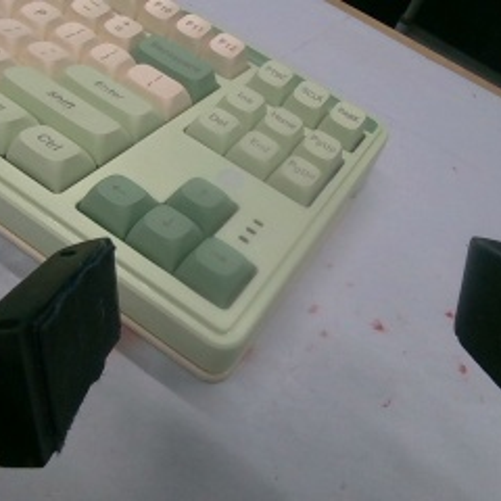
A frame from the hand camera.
Prompt: Suppose a toy car drives from the keyboard seen at (x=103, y=120) straight to the photo's left side. Does it have to cross the middle of the photo?
Response: no

Prompt: From the camera's view, the green key seen at (x=218, y=272) is not on which side of the Ctrl key seen at (x=44, y=153): right or left?
Response: left

Prompt: Suppose the Ctrl key seen at (x=44, y=153) and the green key seen at (x=218, y=272) trade spots. Would the Ctrl key seen at (x=44, y=153) then be the one farther left in the image?
Response: no

